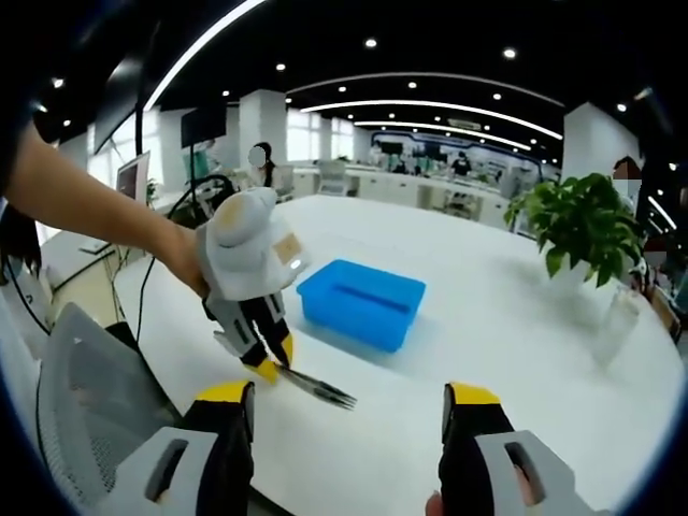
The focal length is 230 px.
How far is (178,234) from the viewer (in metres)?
0.172

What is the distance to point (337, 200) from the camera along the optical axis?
113.0 centimetres

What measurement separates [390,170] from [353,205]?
4.666 metres

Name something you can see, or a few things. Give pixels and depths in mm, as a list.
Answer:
- tweezers [320, 388]: 238 mm
- container [360, 302]: 381 mm

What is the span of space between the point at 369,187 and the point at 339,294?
2634mm

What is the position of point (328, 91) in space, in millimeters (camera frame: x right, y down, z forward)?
(-394, -4049, 3766)

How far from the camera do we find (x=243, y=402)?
0.361 ft

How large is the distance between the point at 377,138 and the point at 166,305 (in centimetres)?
588.2

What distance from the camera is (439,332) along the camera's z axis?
0.322 meters

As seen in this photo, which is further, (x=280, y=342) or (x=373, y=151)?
(x=373, y=151)

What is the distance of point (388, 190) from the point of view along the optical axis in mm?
2641

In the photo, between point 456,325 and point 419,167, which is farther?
point 419,167

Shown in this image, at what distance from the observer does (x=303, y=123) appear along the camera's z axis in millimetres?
4649

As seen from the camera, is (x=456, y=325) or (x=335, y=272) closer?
(x=456, y=325)

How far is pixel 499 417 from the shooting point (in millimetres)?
86

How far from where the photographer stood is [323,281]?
1.246ft

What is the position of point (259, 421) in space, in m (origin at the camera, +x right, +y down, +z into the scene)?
(-0.091, 0.153, 0.191)

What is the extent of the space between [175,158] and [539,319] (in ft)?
16.945
